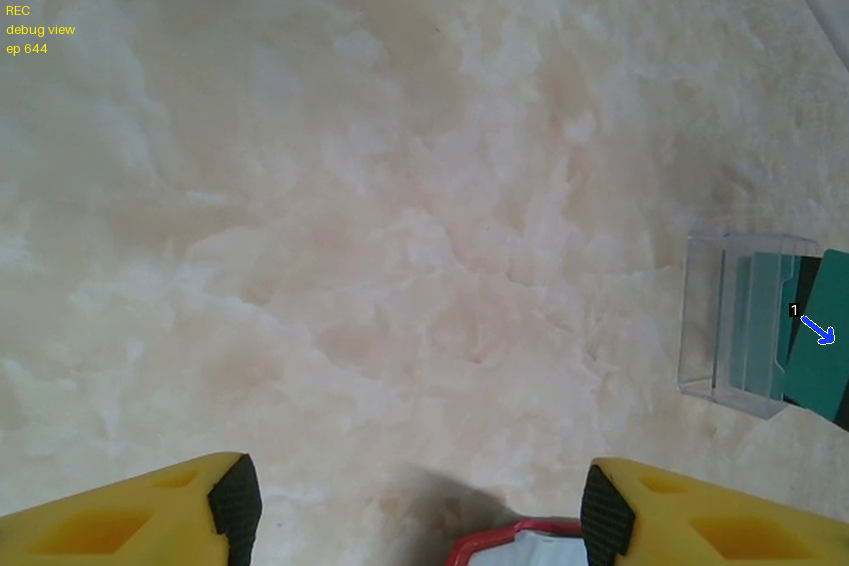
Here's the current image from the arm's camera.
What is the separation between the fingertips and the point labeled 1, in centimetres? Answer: 29.3
